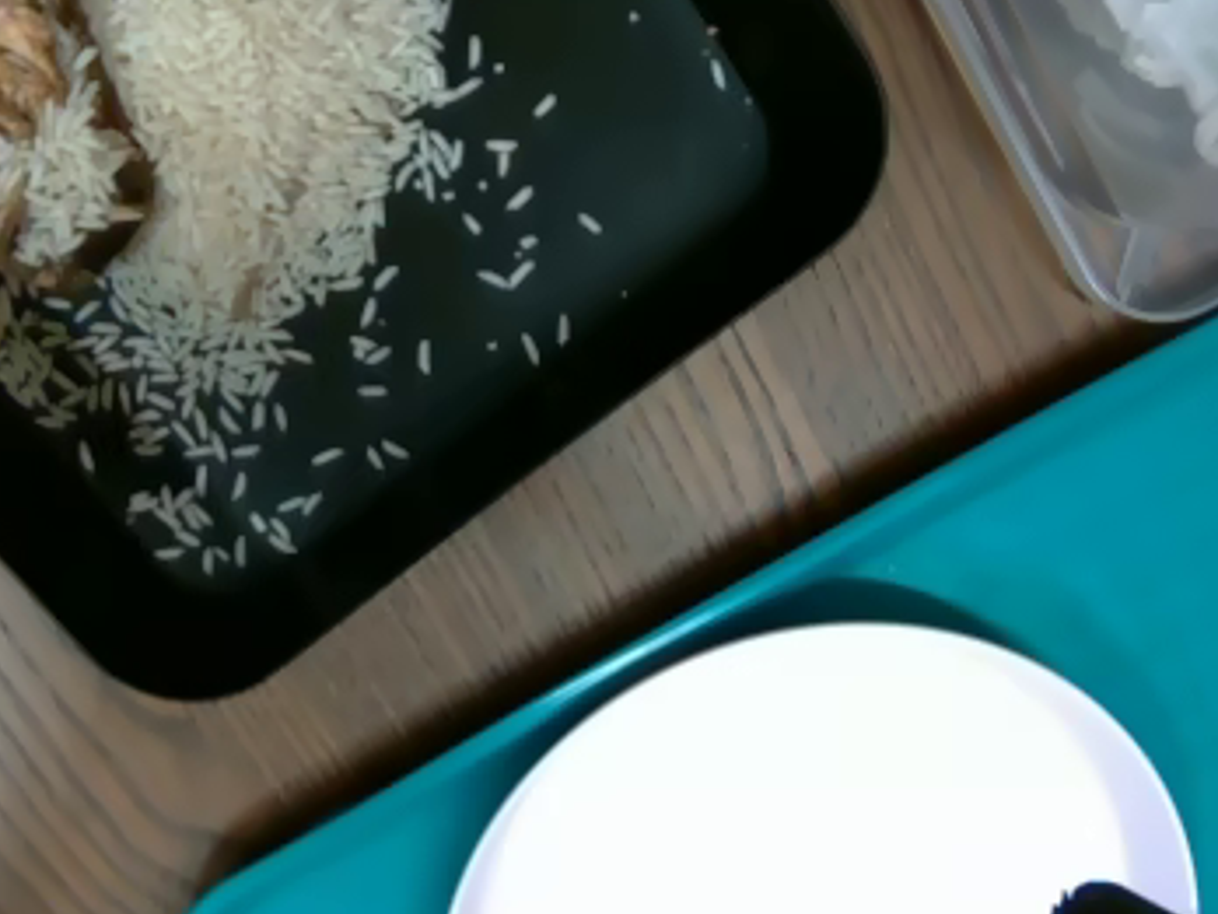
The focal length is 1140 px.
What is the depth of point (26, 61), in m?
0.206
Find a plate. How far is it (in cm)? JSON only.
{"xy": [785, 891], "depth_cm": 28.9}
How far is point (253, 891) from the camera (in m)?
0.274
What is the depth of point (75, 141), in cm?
21.3
